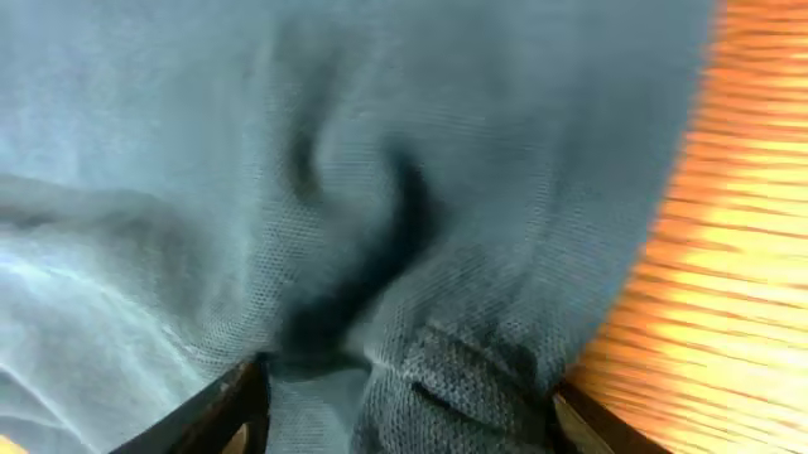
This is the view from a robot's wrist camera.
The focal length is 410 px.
**Question:** Determine how far the end effector tips are from the fabric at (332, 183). A rough figure will do.
**Answer:** About 2 in

